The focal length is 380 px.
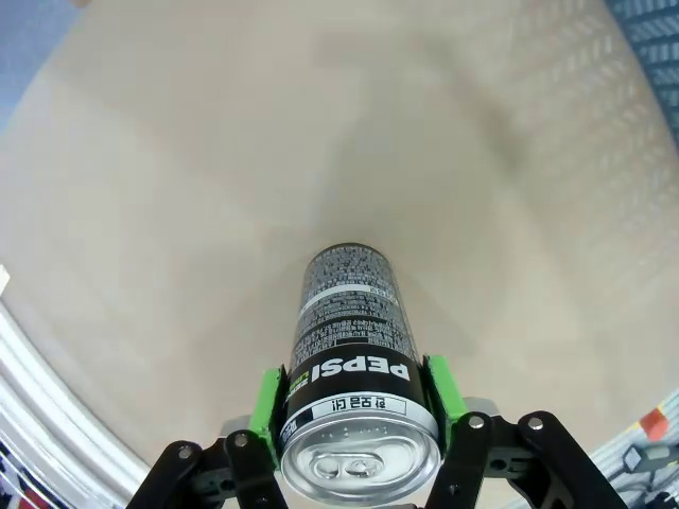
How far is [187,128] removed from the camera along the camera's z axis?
8.51 inches

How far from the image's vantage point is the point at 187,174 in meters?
0.227

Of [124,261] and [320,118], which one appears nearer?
[320,118]

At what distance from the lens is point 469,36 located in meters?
0.190

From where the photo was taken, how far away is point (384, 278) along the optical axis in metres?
0.199

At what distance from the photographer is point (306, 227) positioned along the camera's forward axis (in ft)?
0.777

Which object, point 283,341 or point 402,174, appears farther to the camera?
point 283,341

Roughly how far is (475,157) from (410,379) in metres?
0.153

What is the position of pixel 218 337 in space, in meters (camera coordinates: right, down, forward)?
(-0.095, 0.047, 0.270)

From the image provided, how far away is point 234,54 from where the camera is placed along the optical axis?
19.9 cm

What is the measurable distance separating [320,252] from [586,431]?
11.79 inches

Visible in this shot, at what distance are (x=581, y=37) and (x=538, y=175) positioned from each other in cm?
10.3

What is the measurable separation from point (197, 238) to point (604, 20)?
317mm

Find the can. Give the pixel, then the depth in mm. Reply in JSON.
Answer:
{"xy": [355, 339], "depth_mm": 133}

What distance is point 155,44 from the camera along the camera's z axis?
7.70 inches

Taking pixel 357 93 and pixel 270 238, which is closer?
pixel 357 93

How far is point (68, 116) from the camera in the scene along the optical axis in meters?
0.211

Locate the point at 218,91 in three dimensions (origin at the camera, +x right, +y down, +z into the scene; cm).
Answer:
(-7.9, -11.2, 20.8)
